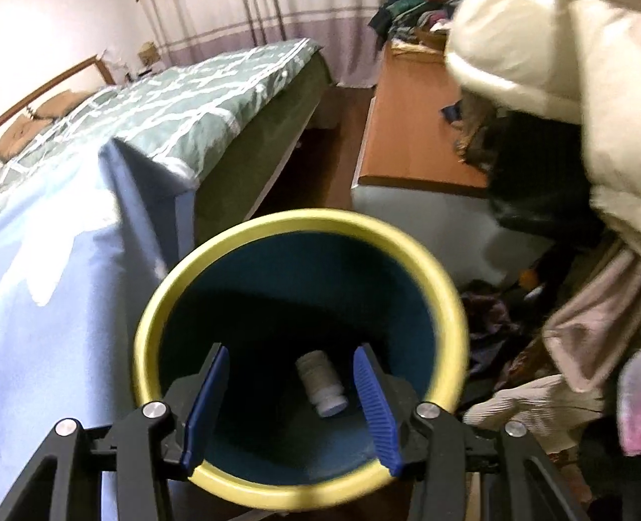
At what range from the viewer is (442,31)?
1.16 meters

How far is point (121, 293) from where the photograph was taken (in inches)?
8.00

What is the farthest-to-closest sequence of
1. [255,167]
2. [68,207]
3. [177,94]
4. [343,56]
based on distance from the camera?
1. [343,56]
2. [177,94]
3. [255,167]
4. [68,207]

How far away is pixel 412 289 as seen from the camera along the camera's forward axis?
0.760 ft

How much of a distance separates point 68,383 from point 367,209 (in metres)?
0.51

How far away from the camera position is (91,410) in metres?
0.12

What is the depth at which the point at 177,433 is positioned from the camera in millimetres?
64

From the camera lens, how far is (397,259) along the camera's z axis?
0.24 m

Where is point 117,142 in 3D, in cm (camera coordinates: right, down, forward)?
(-27.9, -17.2, 34.1)

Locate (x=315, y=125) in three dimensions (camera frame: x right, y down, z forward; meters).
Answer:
(-0.019, -0.937, 2.003)

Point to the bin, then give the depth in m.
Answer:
(301,492), 0.120 m

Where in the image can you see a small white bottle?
(322, 384)

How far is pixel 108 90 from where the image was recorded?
1.79 meters

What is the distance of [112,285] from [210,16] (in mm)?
3134

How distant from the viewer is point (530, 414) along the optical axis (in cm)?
25.4

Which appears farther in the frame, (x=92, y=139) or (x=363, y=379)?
(x=92, y=139)

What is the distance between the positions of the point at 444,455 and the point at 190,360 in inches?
9.39

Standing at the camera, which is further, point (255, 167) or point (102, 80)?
point (102, 80)

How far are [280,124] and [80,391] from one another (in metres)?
1.26
